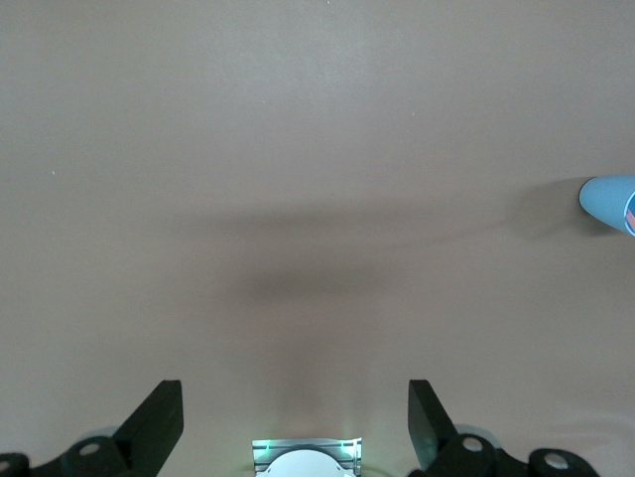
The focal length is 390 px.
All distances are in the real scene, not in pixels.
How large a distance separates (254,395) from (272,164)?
391 millimetres

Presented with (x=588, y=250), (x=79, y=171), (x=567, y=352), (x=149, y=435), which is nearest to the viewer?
(x=149, y=435)

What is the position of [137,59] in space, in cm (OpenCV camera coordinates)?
(-23.2, -23.3, 48.3)

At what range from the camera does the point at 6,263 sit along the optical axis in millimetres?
569

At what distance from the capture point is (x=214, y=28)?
1.555 feet

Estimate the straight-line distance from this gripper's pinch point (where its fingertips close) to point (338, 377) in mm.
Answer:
511

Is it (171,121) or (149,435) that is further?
(171,121)

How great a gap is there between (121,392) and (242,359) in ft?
0.72

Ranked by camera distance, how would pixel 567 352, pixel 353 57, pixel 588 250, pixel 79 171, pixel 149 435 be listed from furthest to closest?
pixel 567 352 → pixel 588 250 → pixel 79 171 → pixel 353 57 → pixel 149 435

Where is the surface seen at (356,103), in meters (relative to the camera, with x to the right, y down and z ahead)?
(0.048, -0.183, 0.507)

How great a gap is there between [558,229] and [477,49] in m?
0.28

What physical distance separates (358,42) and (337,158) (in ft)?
0.48

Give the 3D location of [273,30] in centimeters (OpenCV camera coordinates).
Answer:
(-5.9, -26.4, 47.6)

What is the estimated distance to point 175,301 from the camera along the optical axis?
23.42 inches

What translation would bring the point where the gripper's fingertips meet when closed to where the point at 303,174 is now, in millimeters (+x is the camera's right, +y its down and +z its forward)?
(-14, -157, 371)

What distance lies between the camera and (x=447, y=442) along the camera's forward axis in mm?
111

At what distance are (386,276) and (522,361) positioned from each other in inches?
11.31

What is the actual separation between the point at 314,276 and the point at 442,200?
8.61 inches

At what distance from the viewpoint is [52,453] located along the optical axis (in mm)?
687

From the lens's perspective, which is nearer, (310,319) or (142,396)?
(310,319)

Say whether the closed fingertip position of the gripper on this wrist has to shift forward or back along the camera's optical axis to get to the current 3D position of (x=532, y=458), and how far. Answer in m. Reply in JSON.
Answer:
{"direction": "back", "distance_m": 0.066}

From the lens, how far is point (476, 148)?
1.735 ft

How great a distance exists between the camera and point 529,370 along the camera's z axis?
0.65m

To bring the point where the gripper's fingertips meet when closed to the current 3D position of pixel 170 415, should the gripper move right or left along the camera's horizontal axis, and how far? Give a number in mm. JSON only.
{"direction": "left", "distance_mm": 45}

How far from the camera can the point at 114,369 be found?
2.076ft

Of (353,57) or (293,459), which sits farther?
(293,459)

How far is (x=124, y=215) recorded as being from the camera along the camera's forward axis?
548mm
